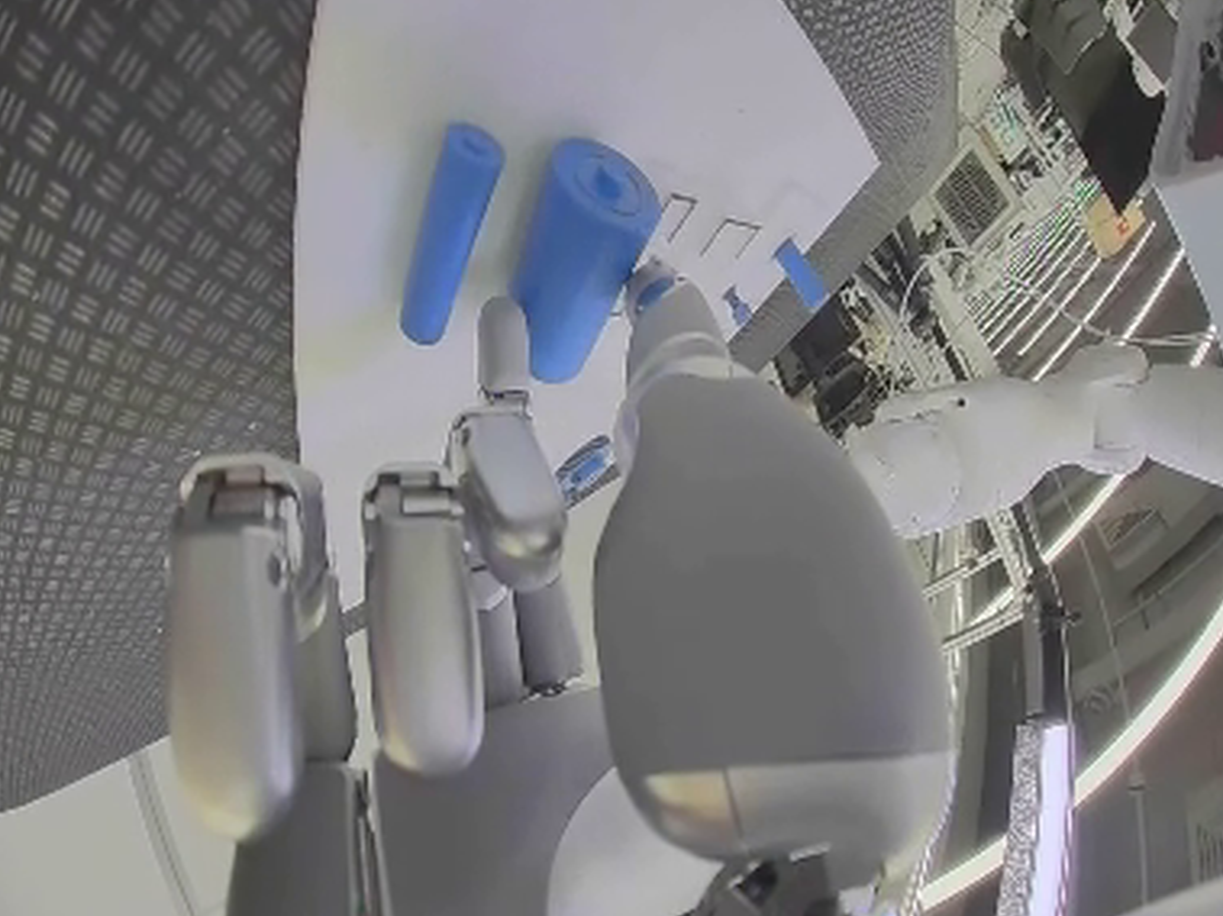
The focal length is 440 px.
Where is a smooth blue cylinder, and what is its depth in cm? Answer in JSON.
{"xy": [466, 169], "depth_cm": 9.1}
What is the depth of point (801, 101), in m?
0.167
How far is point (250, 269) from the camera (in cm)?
8.7
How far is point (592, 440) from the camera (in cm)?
37.8
